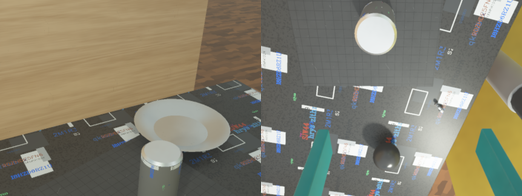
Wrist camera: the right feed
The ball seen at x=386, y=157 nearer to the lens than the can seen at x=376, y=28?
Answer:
No.
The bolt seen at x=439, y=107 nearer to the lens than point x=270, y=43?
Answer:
No.
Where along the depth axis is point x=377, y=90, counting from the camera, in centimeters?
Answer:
56 centimeters.
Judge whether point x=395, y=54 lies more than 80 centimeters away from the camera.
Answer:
No.
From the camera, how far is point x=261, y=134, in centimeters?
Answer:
62 centimeters.
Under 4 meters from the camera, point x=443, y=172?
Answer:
Yes.
